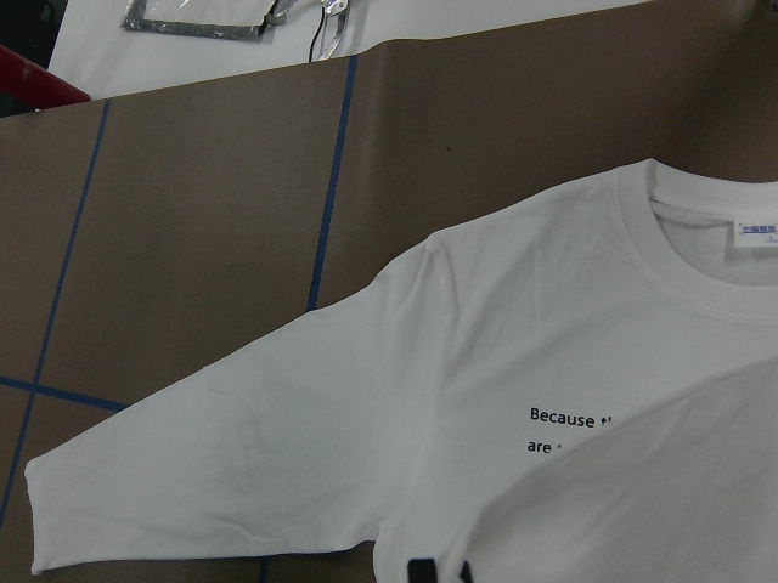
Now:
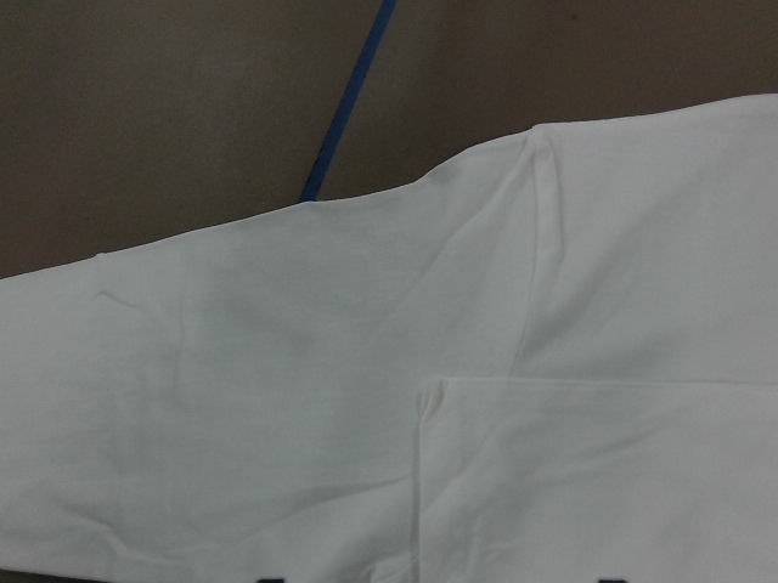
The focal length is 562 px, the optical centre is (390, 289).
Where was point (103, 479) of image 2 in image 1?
[233, 499]
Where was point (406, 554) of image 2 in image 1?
[395, 515]
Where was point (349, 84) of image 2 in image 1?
[322, 226]
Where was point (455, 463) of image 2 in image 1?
[414, 458]
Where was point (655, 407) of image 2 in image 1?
[519, 405]
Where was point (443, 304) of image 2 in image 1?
[395, 362]
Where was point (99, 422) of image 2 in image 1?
[225, 467]
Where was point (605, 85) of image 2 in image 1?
[472, 195]
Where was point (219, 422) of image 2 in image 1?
[286, 455]
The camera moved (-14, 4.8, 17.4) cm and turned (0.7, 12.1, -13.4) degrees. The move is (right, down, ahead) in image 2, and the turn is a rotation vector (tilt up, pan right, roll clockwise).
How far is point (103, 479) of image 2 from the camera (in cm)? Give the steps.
In image 1: (233, 499)
Lens distortion: small
With the camera's turn undone = (233, 499) rotated by (-0.7, -12.1, 13.4) degrees = (43, 467)
Parallax in x = 43 − 103 = -60 px
Pixels from centre = 43 − 390 = -347 px
Depth = (focal length × move right − pixels from centre × move ahead) / parallax = (562 × (-14) − (-347) × 17.4) / (-60) = (-7868 − (-6037.8)) / (-60) = -1830.2 / (-60) = 30.5 cm
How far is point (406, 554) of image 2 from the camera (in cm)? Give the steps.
In image 1: (395, 515)
Lens distortion: small
With the camera's turn undone = (395, 515) rotated by (-0.7, -12.1, 13.4) degrees = (220, 511)
Parallax in x = 220 − 406 = -186 px
Pixels from centre = 220 − 390 = -170 px
Depth = (focal length × move right − pixels from centre × move ahead) / parallax = (562 × (-14) − (-170) × 17.4) / (-186) = (-7868 − (-2958)) / (-186) = -4910 / (-186) = 26.4 cm
